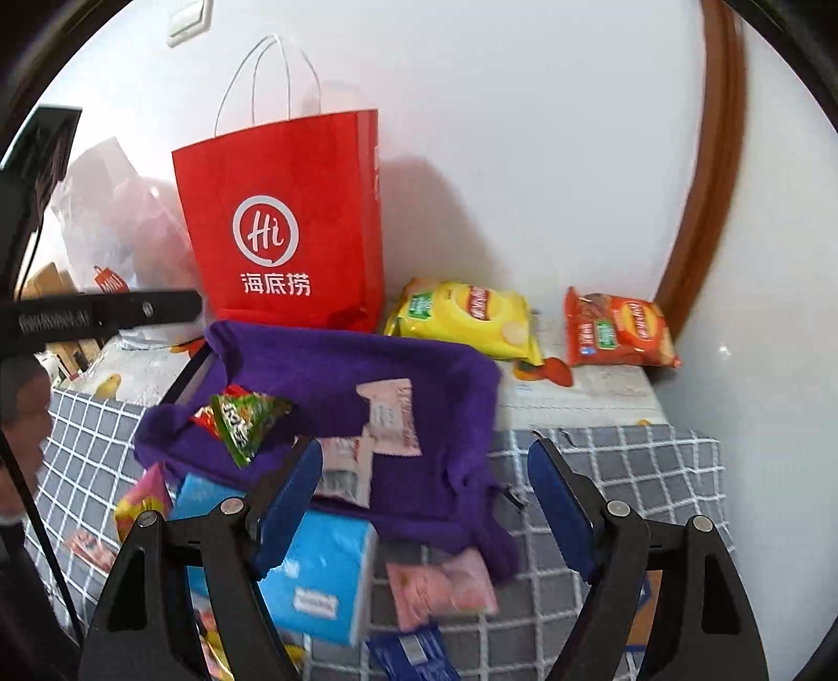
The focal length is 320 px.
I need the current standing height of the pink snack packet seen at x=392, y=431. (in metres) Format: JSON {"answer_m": 0.030}
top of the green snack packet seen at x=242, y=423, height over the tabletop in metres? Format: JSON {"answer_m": 0.052}
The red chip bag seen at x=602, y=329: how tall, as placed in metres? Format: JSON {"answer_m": 0.064}
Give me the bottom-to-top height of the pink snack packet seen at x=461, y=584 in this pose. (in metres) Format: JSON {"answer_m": 0.016}
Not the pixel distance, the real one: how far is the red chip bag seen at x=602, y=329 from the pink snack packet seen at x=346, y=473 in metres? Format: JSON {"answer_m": 0.357}
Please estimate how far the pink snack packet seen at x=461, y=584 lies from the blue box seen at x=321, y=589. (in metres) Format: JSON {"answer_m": 0.097}
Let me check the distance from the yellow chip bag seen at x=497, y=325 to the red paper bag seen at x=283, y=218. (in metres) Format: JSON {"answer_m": 0.272}
